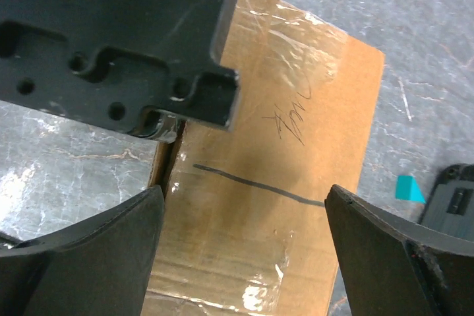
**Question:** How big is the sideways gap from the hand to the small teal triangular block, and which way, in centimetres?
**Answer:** Right: 23.2 centimetres.

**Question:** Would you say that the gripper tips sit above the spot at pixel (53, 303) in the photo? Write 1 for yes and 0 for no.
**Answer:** 1.

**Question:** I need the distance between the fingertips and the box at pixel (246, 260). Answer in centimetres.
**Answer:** 4.1 centimetres.

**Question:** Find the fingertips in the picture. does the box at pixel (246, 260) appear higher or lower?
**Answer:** Lower.

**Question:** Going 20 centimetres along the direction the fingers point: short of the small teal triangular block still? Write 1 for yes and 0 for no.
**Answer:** 0

